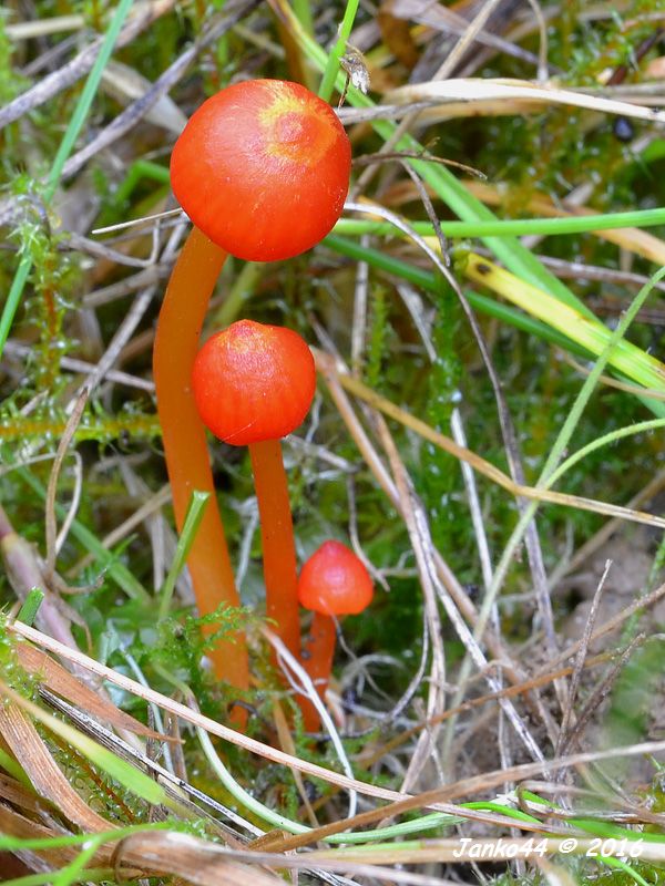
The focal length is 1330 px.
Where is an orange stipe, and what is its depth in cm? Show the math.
Position in the image: (193, 438)
Opposite edges: (190, 235), (220, 677)
Size in pixels = √((220 - 190)² + (677 - 235)²) = 443 px
True size ≈ 4.0 cm
Distance from the camera = focal length · true size / size in pixels = 1330 · 4.0 / 443 = 12.0 cm
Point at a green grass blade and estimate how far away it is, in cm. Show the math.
Position in the image: (94, 547)
Opposite edges: (19, 469), (149, 603)
Size in pixels = √((149 - 19)² + (603 - 469)²) = 187 px
True size ≈ 2.0 cm
Distance from the camera = focal length · true size / size in pixels = 1330 · 2.0 / 187 = 14.2 cm
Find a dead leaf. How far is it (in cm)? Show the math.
Position in the image: (80, 692)
Opposite edges: (16, 649), (175, 741)
Size in pixels = √((175 - 16)² + (741 - 649)²) = 184 px
True size ≈ 1.5 cm
Distance from the camera = focal length · true size / size in pixels = 1330 · 1.5 / 184 = 10.8 cm
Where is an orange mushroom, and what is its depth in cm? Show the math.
Position in the image: (259, 217)
Opposite edges: (215, 669), (268, 80)
Size in pixels = √((268 - 215)² + (669 - 80)²) = 591 px
True size ≈ 4.5 cm
Distance from the camera = focal length · true size / size in pixels = 1330 · 4.5 / 591 = 10.1 cm
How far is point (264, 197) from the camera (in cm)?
10.0
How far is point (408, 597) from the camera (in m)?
0.150
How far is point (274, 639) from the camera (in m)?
0.130
